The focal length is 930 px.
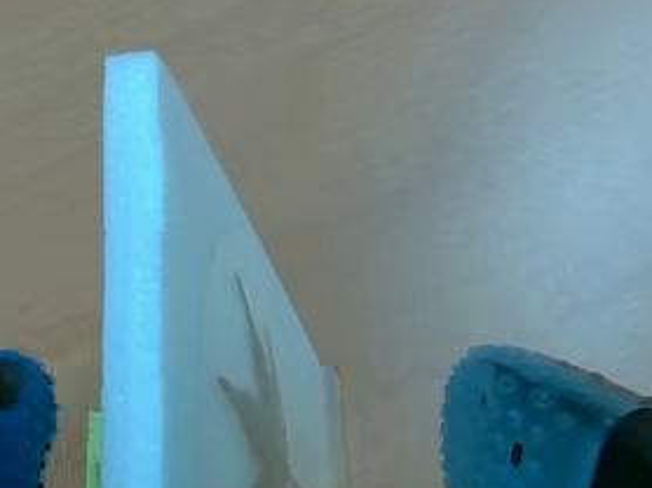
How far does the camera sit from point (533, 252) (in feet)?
0.55

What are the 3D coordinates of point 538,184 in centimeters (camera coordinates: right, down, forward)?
(3.7, -1.0, 17.3)

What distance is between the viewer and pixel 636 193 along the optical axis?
17.1cm

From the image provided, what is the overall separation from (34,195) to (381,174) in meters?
0.07

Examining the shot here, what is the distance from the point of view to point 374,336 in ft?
0.53

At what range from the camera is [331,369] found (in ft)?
0.53

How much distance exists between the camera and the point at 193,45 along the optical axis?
0.20m

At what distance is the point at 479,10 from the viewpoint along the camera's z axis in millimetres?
193

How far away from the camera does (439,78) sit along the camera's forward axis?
186 millimetres

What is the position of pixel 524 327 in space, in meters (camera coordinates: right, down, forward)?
(0.033, 0.014, 0.161)

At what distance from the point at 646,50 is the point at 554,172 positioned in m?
0.03

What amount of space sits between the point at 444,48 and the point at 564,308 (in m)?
0.06

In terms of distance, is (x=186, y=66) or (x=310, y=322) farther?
(x=186, y=66)

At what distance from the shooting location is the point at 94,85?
0.20 m

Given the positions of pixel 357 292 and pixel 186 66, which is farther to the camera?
pixel 186 66

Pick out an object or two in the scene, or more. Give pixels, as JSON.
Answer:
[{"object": "printed dark leaf", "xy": [259, 444]}]

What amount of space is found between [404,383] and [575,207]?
44mm
